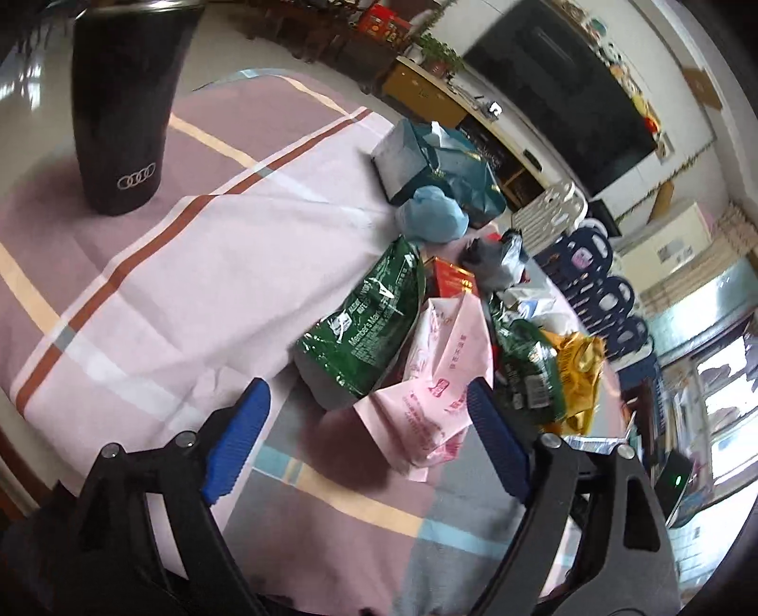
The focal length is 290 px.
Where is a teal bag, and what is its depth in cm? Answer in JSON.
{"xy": [414, 157], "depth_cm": 26.3}
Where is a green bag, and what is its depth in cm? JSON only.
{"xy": [356, 345], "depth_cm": 15.7}
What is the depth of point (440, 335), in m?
0.18
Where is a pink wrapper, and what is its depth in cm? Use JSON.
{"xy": [417, 420], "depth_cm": 12.3}
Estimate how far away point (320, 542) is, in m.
0.12
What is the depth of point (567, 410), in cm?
21.0
